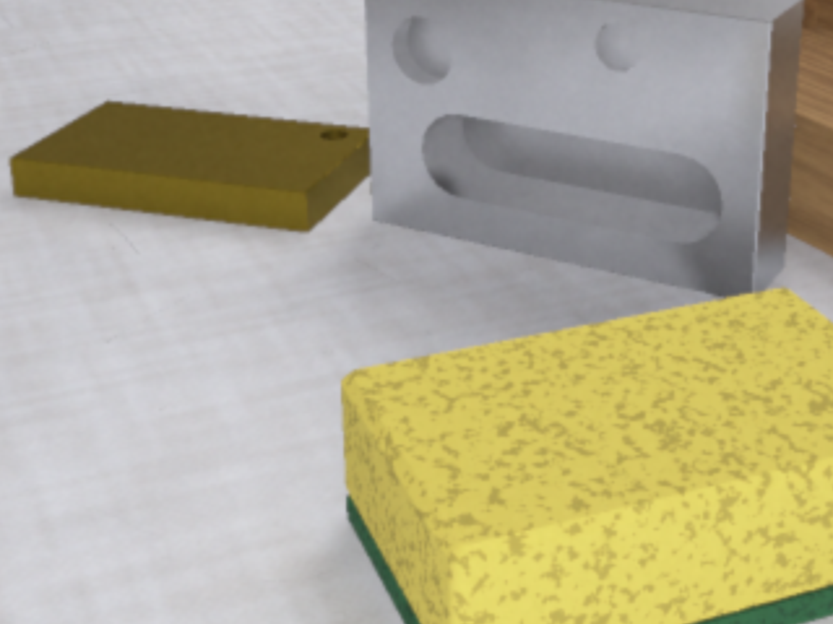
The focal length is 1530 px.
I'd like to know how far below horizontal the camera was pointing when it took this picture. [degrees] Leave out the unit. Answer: 27
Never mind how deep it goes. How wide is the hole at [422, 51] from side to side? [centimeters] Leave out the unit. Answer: 2
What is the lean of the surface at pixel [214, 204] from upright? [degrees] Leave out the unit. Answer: 0
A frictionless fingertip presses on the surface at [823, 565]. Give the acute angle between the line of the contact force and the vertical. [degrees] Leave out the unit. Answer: 90
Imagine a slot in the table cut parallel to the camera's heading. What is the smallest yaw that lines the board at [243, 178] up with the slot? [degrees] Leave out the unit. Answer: 69
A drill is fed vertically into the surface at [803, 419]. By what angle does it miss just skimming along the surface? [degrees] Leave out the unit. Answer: 90
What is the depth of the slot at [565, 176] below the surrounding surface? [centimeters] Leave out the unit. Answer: 2
